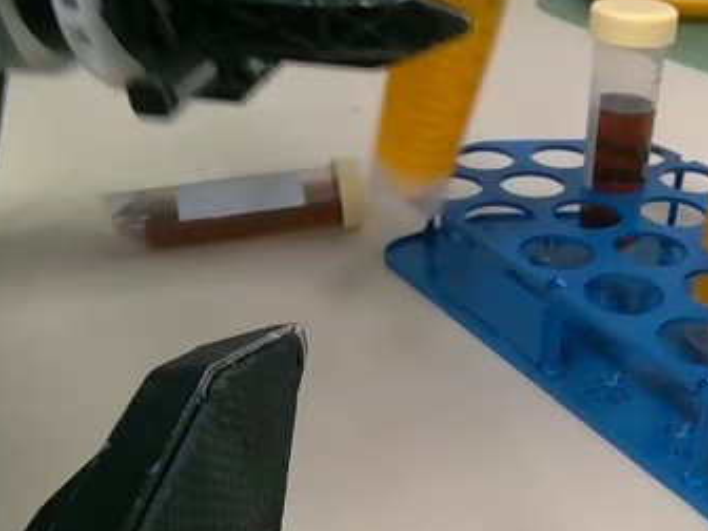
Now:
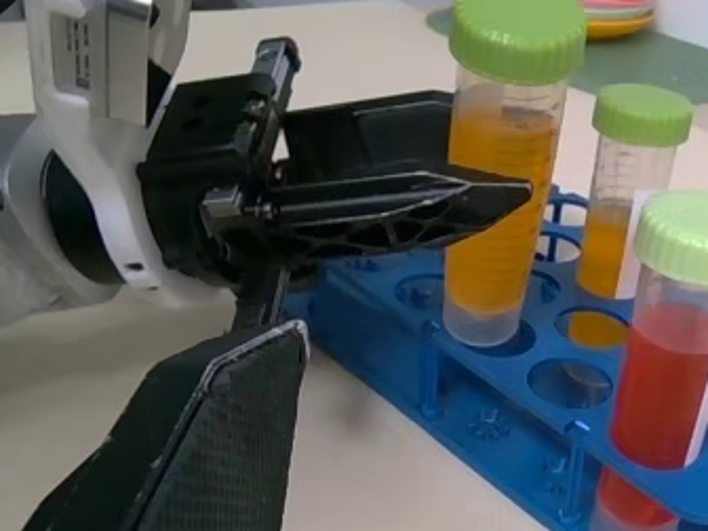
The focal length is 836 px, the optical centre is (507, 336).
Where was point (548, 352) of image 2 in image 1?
[677, 312]
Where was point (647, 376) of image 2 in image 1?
out of view
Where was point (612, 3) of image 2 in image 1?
out of view
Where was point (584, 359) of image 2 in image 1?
out of view
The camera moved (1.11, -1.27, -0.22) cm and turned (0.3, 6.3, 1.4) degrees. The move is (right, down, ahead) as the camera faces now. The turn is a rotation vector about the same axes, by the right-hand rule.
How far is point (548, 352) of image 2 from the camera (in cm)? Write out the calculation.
In image 1: (677, 312)
Lens distortion: small
Corrected for the turn = (677, 312) rotated by (-0.3, -6.3, -1.4) degrees = (582, 314)
Shift in y = 314 − 352 = -38 px
Pixels from centre = 314 − 336 = -22 px
Depth = (focal length × move down − pixels from centre × move ahead) / shift = (836 × (-1.27) − (-22) × (-0.22)) / (-38) = (-1061.72 − 4.84) / (-38) = -1066.56 / (-38) = 28.1 cm
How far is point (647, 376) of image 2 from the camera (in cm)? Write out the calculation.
In image 1: out of view, so can't triangulate
Depth by eye ≈ 22.1 cm
